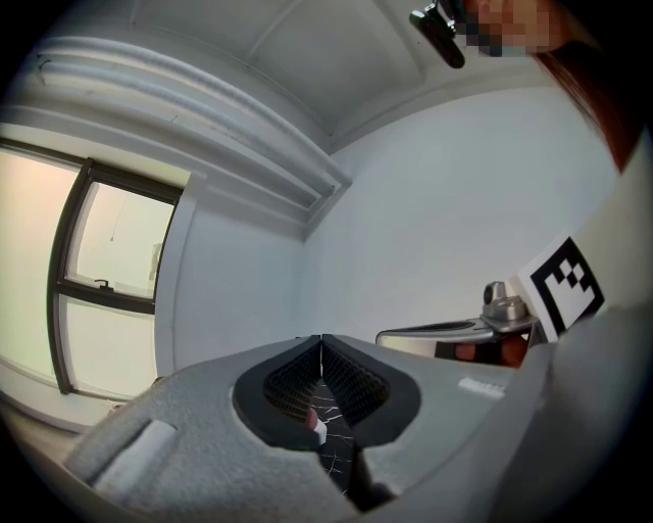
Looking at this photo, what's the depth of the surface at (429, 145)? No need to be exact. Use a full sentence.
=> The surface at (429, 145) appears at a camera distance of 79 cm.
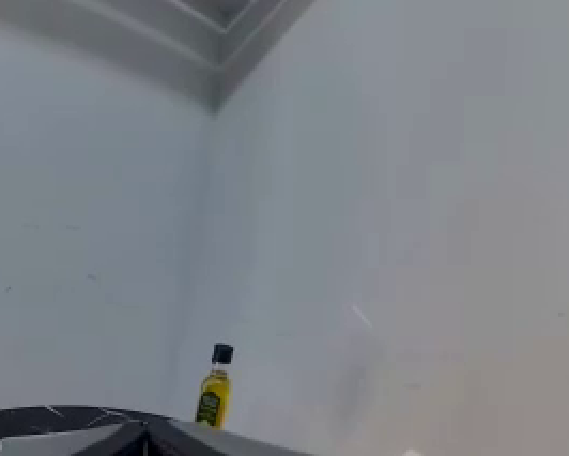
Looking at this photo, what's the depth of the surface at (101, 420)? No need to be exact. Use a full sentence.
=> The surface at (101, 420) appears at a camera distance of 48 cm.
